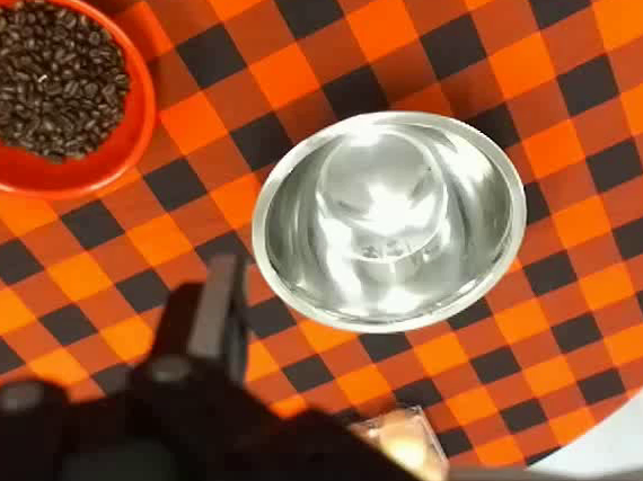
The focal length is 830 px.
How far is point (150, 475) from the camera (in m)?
0.113
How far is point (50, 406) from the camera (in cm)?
10.5
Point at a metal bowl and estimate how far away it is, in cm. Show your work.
Location: (392, 198)
Endpoints: (254, 221), (525, 221)
Size in pixels = 525 - 254 = 271 px
Physical size ≈ 19.8 cm
Depth = focal length · physical size / size in pixels = 830 · 19.8 / 271 = 60.6 cm
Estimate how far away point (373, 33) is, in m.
0.599
